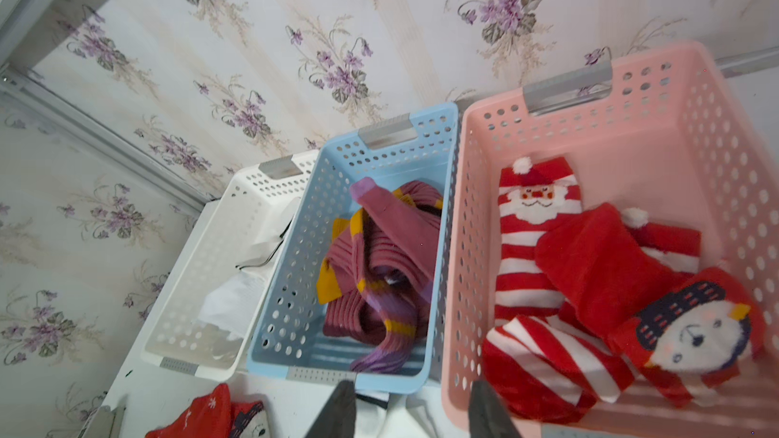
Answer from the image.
Operator: Is the red sock at [694, 333] still farther away than 18 cm along the line the tool tip is pointing? True or false?
Robot: false
Operator: If the end effector wanted to touch the pink basket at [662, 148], how should it shift along each of its own axes?
Robot: The move is 25.5 cm to the right, 0.0 cm up and 25.5 cm forward.
Operator: For alignment with the red sock at [694, 333], would you move the gripper left or right?
Robot: Right, as far as I can tell.
